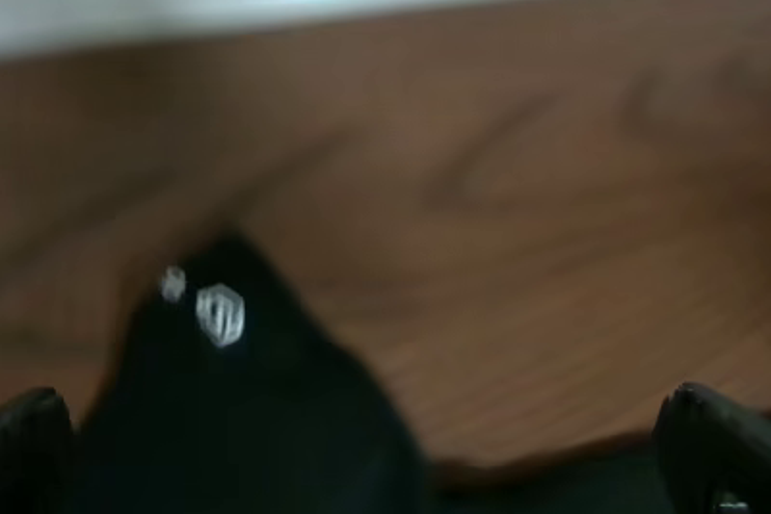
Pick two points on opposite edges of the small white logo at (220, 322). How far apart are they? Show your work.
True span ≈ 2.3 cm
Edge pixels: (220, 285), (220, 347)
Span in pixels = 347 − 285 = 62 px
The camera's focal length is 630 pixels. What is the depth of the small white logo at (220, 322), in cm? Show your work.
Depth = focal length × true span / span in pixels = 630 × 2.3 / 62 = 23.4 cm
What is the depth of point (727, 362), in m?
0.303
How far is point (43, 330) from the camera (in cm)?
21.9
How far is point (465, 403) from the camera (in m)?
0.255
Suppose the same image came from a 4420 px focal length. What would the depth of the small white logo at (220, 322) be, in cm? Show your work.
Depth = focal length × true span / span in pixels = 4420 × 2.3 / 62 = 164.0 cm
